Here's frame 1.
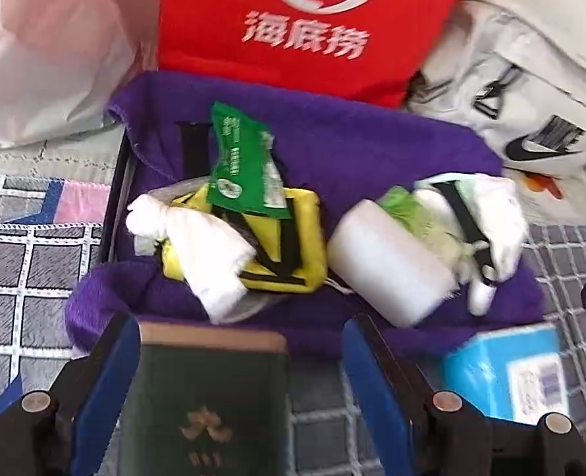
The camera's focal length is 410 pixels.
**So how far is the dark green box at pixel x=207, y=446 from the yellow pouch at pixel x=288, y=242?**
14 cm

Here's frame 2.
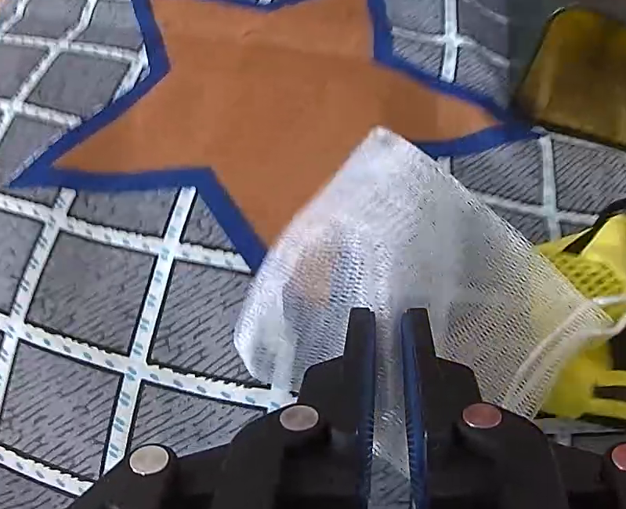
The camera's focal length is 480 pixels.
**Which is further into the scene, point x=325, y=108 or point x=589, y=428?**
Point x=325, y=108

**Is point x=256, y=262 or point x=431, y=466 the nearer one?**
Point x=431, y=466

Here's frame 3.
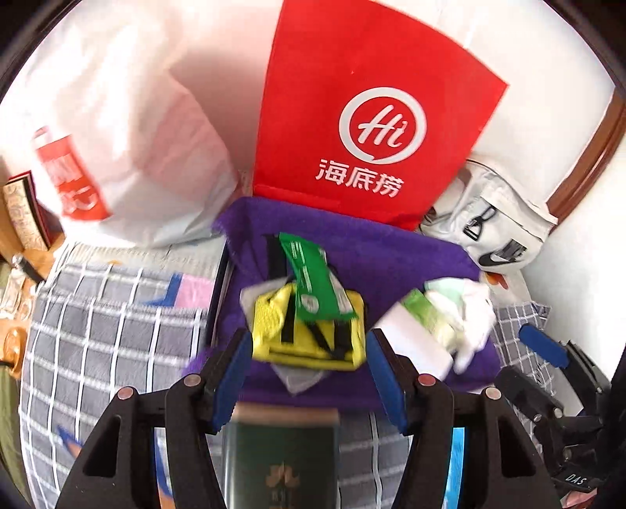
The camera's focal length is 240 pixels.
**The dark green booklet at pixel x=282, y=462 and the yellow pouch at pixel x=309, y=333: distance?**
11 cm

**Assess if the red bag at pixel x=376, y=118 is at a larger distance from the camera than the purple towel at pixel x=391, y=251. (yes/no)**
No

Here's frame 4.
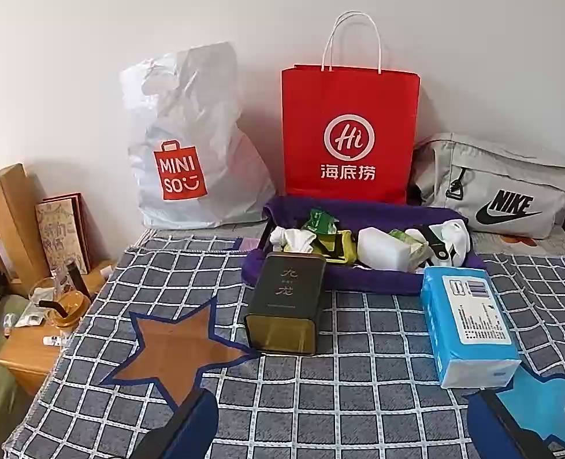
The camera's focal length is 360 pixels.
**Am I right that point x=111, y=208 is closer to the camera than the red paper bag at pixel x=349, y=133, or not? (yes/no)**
No

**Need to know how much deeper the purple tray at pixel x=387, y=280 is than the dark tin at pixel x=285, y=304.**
8 cm

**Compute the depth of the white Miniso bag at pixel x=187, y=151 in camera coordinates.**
54 cm

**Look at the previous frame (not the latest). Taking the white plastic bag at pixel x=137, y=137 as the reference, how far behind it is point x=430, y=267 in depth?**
21 cm

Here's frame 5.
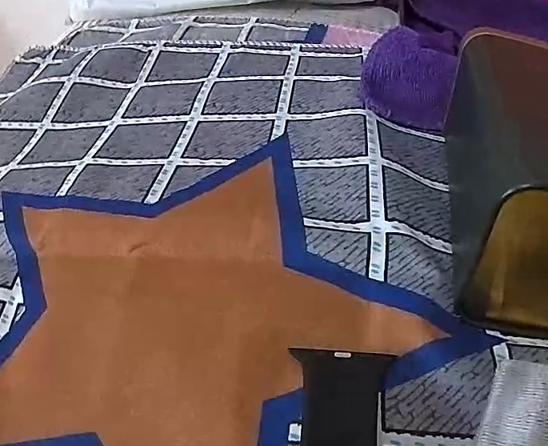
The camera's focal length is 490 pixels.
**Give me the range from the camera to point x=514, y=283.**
14 cm

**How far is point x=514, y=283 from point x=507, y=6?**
32 cm

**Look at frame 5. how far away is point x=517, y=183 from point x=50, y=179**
19 cm

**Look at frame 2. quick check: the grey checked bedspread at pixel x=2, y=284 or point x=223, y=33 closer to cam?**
The grey checked bedspread at pixel x=2, y=284

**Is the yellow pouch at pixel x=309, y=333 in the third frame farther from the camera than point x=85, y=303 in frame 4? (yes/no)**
No

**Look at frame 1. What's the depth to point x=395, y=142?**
37 cm

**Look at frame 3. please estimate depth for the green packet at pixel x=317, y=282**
22 cm

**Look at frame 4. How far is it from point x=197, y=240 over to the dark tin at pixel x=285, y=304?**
28 cm

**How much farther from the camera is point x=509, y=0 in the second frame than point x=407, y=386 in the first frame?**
12 cm

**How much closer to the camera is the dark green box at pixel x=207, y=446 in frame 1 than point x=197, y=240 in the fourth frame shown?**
45 cm

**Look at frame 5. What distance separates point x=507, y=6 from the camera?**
35 cm

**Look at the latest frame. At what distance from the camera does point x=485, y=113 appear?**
15 cm

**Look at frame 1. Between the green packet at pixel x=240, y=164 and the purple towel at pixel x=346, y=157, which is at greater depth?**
The purple towel

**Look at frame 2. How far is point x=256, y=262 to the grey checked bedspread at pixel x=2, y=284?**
9 cm

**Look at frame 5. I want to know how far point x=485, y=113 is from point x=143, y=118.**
16 cm

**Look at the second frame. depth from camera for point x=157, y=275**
15 cm

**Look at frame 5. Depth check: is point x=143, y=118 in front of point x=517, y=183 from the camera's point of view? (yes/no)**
No

